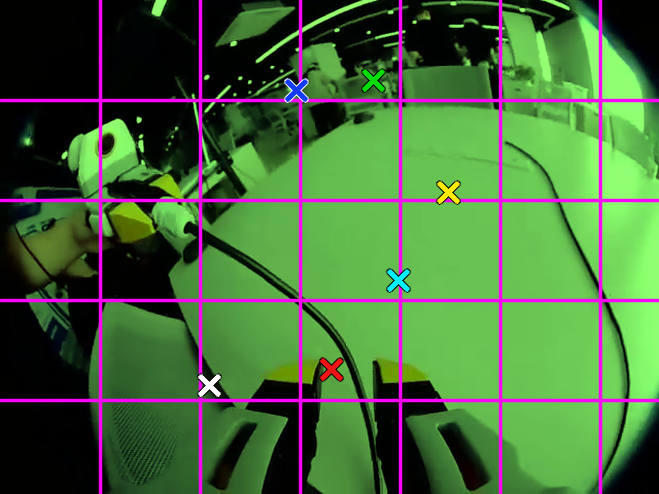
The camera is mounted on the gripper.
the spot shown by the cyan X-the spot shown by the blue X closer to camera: spot shown by the cyan X
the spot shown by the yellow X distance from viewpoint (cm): 31.6
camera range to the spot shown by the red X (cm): 19.4
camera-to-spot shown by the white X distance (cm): 22.0
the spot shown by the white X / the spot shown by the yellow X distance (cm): 46.6
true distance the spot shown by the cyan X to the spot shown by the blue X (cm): 563.0
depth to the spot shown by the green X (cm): 206.9
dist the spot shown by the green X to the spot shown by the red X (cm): 302.1
